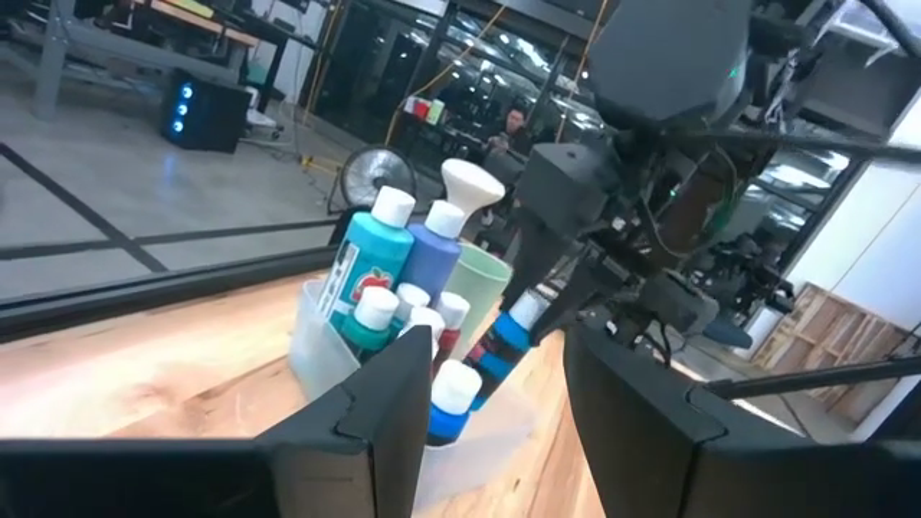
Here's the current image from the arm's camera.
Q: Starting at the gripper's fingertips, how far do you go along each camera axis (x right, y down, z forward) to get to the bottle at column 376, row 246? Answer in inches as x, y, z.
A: (-2.9, -1.2, 8.8)
